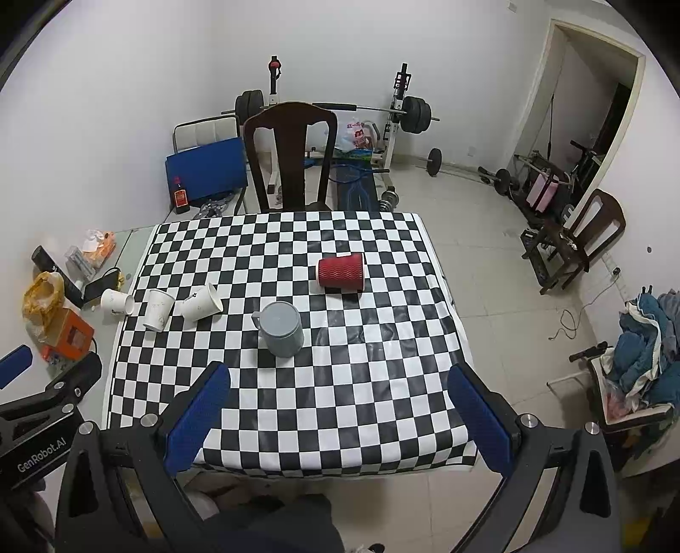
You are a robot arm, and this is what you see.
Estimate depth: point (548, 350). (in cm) 131.7cm, roughly.
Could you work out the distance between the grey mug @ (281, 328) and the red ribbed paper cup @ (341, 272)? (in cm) Roughly 19.1cm in a straight line.
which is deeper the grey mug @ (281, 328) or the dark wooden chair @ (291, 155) Probably the dark wooden chair.
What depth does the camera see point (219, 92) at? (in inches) Looks like 61.2in.
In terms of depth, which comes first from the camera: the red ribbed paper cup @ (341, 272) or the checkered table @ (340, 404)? Closer: the checkered table
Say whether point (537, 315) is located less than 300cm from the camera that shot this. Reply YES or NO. YES.
